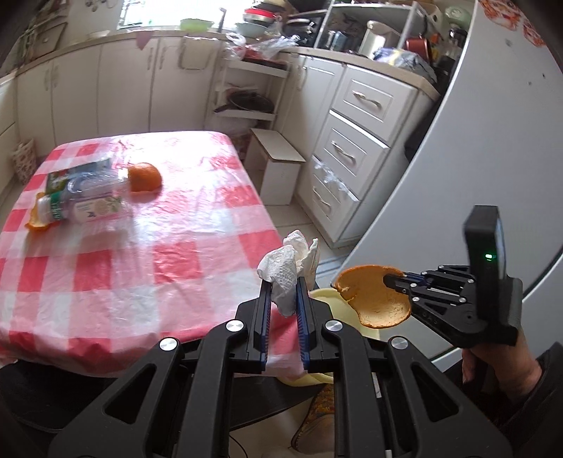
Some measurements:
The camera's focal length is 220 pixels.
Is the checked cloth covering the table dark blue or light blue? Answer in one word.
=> Pink
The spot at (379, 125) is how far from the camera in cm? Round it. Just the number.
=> 60
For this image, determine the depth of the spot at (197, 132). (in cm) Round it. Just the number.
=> 48
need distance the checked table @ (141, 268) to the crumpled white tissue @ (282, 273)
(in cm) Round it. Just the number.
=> 18
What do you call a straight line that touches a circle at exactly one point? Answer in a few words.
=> A tangent line
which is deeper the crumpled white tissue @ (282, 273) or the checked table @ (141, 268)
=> checked table
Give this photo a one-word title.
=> Grippers
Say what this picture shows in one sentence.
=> A gripper holds a crumpled white piece of tissue beside a table with a checked cloth, while a person's hand on the right holds another black gripper with a rounded orange-brown object in front of it.
